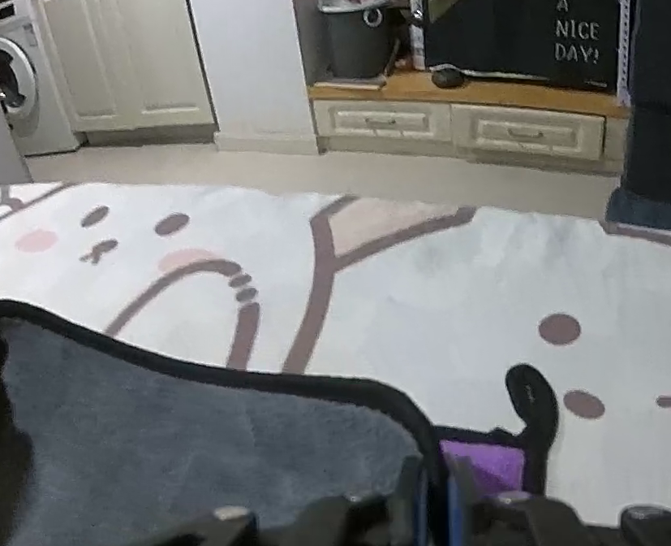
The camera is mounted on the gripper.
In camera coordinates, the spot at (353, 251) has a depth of 34.2 centimeters.
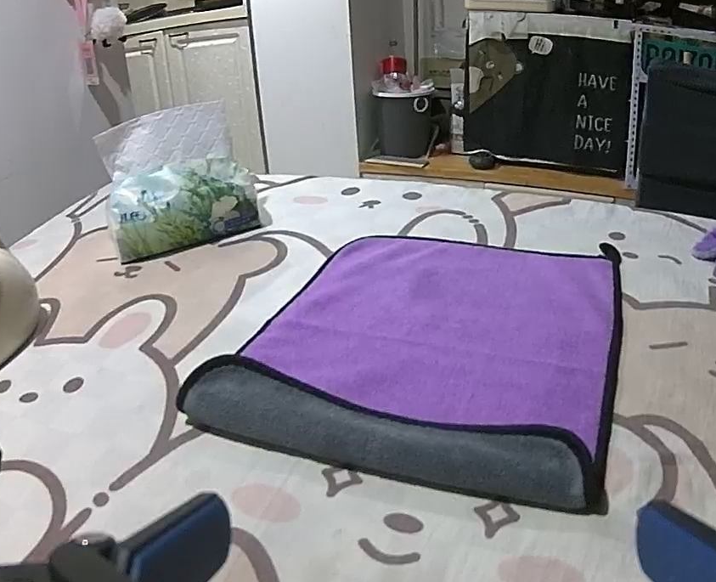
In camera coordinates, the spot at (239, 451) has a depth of 42.6 centimeters.
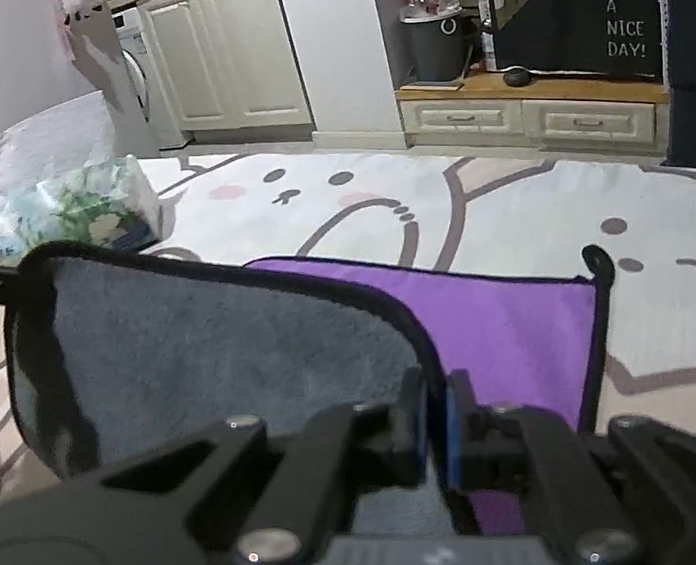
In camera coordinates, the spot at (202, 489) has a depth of 7.1 centimeters.
